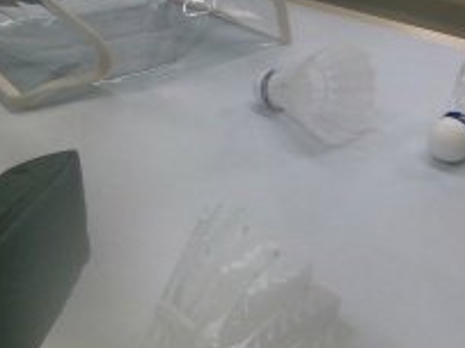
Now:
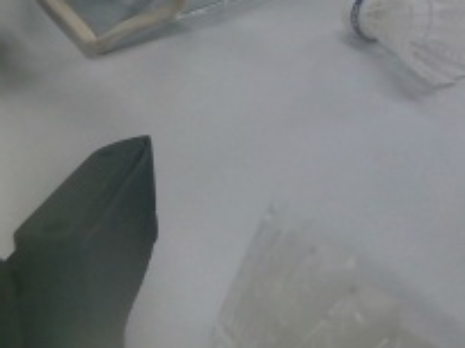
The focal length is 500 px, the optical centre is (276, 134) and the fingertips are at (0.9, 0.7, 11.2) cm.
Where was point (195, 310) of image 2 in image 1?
[131, 310]
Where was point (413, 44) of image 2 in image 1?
[312, 114]
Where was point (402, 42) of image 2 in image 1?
[303, 109]
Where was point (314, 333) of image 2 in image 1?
[246, 290]
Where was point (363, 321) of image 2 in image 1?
[284, 278]
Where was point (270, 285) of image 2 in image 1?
[209, 261]
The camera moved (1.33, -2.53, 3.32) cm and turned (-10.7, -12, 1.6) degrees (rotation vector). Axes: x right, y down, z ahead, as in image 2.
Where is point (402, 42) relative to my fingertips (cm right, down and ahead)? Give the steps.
Match in image 1: (303, 109)
Lens distortion: small
Corrected for the turn = (303, 109) rotated by (10.7, 12, -1.6) degrees = (411, 8)
Shift in y = 8 - 42 = -34 px
Pixels from centre = 8 - 134 = -126 px
Depth = (focal length * move down - pixels from centre * move ahead) / shift = (500 * (-2.53) - (-126) * 3.32) / (-34) = (-1265 - (-418.32)) / (-34) = -846.68 / (-34) = 24.9 cm
Right of the camera = (x - centre x) * depth / focal length = (402 - 276) * 24.9 / 500 = 6.3 cm
Down from the camera = (y - centre y) * depth / focal length = (42 - 134) * 24.9 / 500 = -4.6 cm
Offset = (right, down, depth) - fingertips = (6.3, -4.6, 24.9) - (0.9, 0.7, 11.2) = (5.4, -5.3, 13.7) cm
Would the fingertips close on that exact spot? no
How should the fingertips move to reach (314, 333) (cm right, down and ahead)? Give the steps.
Match in image 1: (246, 290)
Lens distortion: small
Corrected for the turn = (246, 290) rotated by (10.7, 12, -1.6) degrees = (354, 192)
Shift in y = 192 - 333 = -141 px
Pixels from centre = 192 - 134 = 58 px
Depth = (focal length * move down - pixels from centre * move ahead) / shift = (500 * (-2.53) - 58 * 3.32) / (-141) = (-1265 - 192.56) / (-141) = -1457.56 / (-141) = 10.3 cm
Right of the camera = (x - centre x) * depth / focal length = (314 - 276) * 10.3 / 500 = 0.8 cm
Down from the camera = (y - centre y) * depth / focal length = (333 - 134) * 10.3 / 500 = 4.1 cm
Offset = (right, down, depth) - fingertips = (0.8, 4.1, 10.3) - (0.9, 0.7, 11.2) = (-0.1, 3.4, -0.9) cm
Would the fingertips close on that exact spot? no
